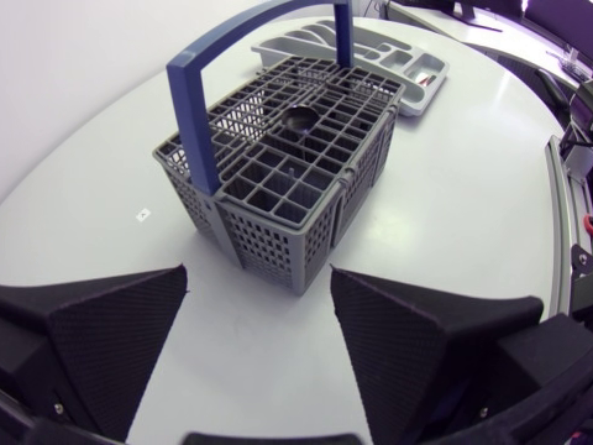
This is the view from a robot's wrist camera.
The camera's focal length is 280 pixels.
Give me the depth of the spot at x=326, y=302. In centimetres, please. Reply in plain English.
Looking through the camera, the spot at x=326, y=302 is about 25.5 cm away.
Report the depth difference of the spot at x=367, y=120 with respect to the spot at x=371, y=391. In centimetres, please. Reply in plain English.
How much farther the spot at x=367, y=120 is than the spot at x=371, y=391 from the camera: 15.9 cm.
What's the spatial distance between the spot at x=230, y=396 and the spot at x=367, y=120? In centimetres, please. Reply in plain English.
The straight-line distance between the spot at x=230, y=396 and the spot at x=367, y=120 is 26.6 cm.
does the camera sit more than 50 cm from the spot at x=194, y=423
no
